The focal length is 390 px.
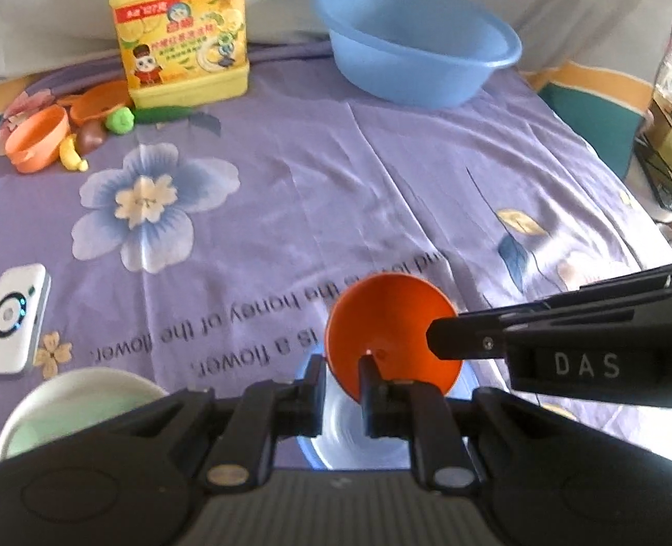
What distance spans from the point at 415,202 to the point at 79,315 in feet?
1.00

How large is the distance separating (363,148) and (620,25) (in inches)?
22.16

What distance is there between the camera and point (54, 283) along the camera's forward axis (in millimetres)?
269

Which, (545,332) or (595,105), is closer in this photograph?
(545,332)

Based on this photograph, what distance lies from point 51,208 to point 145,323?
194 millimetres

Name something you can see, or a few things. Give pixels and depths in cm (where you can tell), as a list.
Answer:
- orange toy pot [36,138]
- big blue basin [414,43]
- purple flowered cloth [336,172]: 35.9 cm
- yellow detergent jug [180,26]: 32.3 cm
- toy banana [71,157]: 33.8 cm
- orange toy pan [101,99]: 40.1 cm

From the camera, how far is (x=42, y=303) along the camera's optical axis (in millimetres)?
250

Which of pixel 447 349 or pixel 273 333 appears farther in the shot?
pixel 273 333

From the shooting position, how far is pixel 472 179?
1.208 feet

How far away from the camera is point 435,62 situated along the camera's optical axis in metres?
0.34

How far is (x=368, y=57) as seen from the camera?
14.80 inches

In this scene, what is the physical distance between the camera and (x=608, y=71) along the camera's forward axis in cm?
46.9

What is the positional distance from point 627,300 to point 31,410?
323 millimetres

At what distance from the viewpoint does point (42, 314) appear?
0.814ft

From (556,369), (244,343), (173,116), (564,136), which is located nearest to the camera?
(556,369)

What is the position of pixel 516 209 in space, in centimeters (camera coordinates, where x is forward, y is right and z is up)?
(34.9, 17.9, 6.3)

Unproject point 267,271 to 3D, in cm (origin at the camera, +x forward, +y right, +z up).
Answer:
(29.0, -5.2, 0.1)

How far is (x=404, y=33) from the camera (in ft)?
1.70
